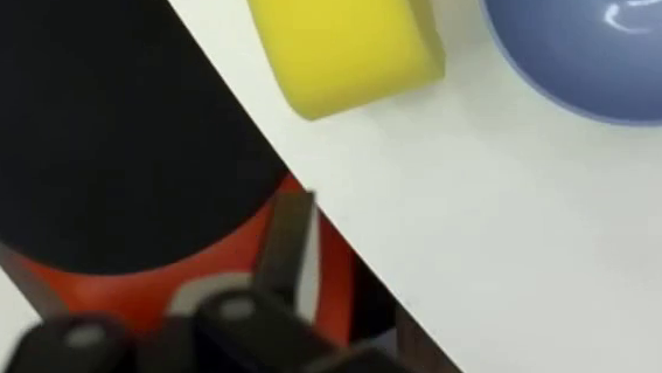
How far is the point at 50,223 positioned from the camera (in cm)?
90.8

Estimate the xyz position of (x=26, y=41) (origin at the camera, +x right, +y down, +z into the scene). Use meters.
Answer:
(-0.291, -0.140, 0.836)

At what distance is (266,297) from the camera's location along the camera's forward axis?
122 mm

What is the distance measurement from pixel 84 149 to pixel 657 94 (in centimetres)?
61.6

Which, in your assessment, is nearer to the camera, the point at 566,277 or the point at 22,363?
the point at 22,363

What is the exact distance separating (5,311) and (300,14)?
73.8 centimetres

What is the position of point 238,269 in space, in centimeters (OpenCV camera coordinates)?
(-9.5, 8.5, 90.9)

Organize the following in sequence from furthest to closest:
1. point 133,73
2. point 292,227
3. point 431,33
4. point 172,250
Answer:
point 172,250, point 133,73, point 431,33, point 292,227

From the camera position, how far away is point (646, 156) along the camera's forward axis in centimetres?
48.4

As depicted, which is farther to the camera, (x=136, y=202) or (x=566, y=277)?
(x=136, y=202)

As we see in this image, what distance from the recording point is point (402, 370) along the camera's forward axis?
3.82 inches

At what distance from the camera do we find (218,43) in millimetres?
503

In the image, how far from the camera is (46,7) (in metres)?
0.822

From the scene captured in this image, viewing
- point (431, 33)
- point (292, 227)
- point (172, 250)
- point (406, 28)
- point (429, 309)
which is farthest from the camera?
point (172, 250)

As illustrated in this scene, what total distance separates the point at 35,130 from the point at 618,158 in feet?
1.965

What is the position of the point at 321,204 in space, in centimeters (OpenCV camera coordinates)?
(-0.5, 1.0, 52.6)

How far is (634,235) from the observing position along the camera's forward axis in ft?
1.647

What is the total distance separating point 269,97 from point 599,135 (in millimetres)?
194

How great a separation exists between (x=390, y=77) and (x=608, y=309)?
9.42 inches

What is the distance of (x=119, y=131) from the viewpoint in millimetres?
860

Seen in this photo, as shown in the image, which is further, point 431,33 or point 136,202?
point 136,202

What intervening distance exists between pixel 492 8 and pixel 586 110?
65 millimetres

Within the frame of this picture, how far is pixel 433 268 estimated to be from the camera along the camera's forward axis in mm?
529
